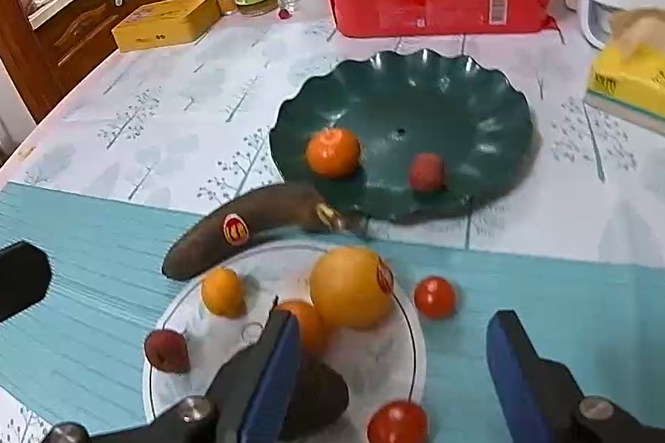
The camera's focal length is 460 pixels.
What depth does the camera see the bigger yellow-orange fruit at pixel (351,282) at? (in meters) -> 0.275 m
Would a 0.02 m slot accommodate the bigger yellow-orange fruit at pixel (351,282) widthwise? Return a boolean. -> false
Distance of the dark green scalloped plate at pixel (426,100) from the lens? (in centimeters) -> 45.7 cm
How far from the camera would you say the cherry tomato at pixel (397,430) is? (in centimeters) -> 22.6 cm
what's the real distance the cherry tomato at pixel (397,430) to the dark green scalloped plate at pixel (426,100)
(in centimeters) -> 32.7 cm
